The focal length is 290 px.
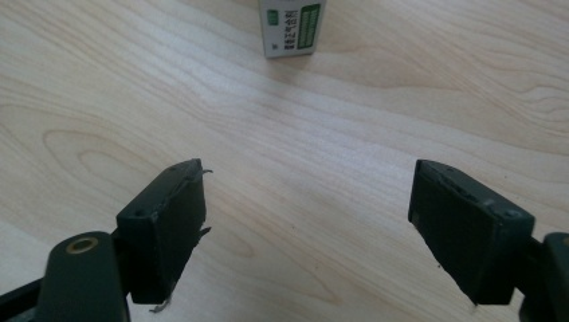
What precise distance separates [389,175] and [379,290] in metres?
0.061

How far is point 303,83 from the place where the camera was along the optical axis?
162 millimetres

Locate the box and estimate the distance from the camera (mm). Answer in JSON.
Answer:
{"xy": [290, 27], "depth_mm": 134}

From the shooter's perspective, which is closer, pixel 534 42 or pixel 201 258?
pixel 201 258

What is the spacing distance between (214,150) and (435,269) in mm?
134

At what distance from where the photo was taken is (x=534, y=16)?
0.173 metres

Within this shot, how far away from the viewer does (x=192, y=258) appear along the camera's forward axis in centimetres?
14.9

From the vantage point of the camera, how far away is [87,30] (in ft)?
0.522

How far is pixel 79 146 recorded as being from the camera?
0.500ft

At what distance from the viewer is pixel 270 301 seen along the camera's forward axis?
0.488 feet

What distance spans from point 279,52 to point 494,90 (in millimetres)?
125

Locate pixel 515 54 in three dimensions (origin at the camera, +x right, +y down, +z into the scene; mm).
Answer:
(136, -63, 170)

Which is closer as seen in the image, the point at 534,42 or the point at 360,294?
the point at 360,294

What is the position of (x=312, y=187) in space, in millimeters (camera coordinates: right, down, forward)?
(15, 14, 156)

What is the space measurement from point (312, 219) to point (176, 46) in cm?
12.0

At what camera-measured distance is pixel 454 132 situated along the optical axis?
163 millimetres

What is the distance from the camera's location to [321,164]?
0.517ft
